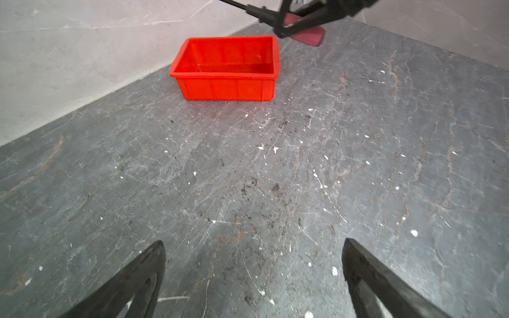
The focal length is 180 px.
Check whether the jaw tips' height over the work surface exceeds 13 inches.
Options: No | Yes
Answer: No
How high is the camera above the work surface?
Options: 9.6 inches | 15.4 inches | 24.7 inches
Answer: 9.6 inches
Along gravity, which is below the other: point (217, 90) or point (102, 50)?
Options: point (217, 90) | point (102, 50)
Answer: point (217, 90)
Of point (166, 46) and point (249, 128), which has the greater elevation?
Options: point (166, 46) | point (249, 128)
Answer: point (166, 46)
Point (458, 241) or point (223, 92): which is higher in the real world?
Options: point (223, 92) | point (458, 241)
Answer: point (223, 92)
